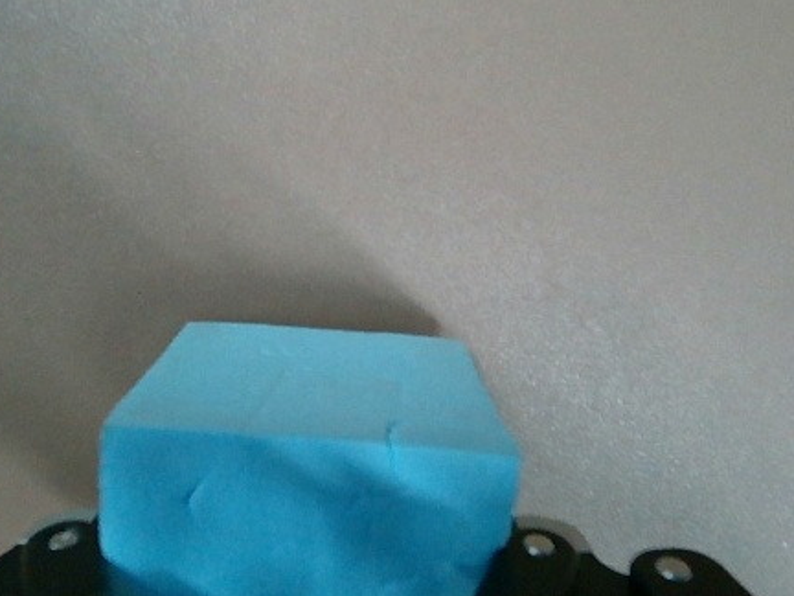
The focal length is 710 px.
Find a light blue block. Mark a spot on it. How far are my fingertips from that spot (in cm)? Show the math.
Where the fingertips would meet: pixel (317, 496), depth ~ 16.4 cm
Light blue block: pixel (309, 484), depth ~ 10.3 cm
Forward = object depth - fingertip depth = 10.3 - 16.4 = -6.1 cm
Right of the fingertips ~ 0.3 cm
Down from the fingertips ~ -2.5 cm
Distance = sqrt(forward**2 + right**2 + down**2) = sqrt((-6.1)**2 + 0.3**2 + (-2.5)**2) = 6.6 cm
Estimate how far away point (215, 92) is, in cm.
15.8
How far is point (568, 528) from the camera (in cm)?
12.0
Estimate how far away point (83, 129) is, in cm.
15.7
